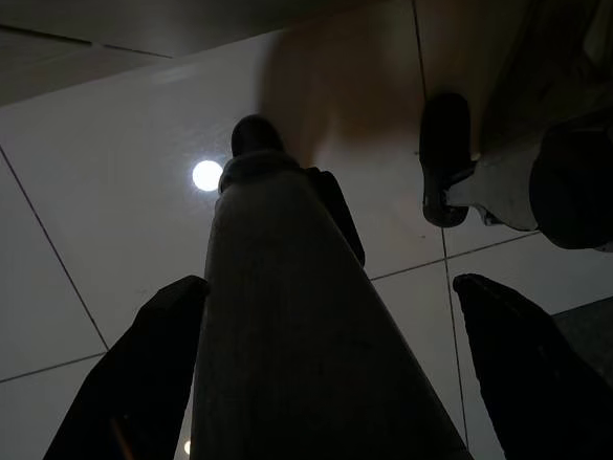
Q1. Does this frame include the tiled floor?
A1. yes

